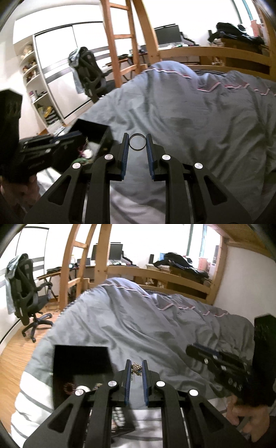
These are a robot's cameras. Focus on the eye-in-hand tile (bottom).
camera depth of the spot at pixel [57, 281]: 143.7 centimetres
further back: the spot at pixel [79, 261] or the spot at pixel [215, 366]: the spot at pixel [79, 261]
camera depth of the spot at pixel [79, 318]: 29.0 centimetres
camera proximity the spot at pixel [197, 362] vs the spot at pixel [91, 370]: the spot at pixel [91, 370]
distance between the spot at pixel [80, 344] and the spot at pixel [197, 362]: 34.2 centimetres
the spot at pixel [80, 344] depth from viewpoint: 25.4 centimetres
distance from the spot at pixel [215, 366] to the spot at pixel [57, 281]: 243.7 centimetres
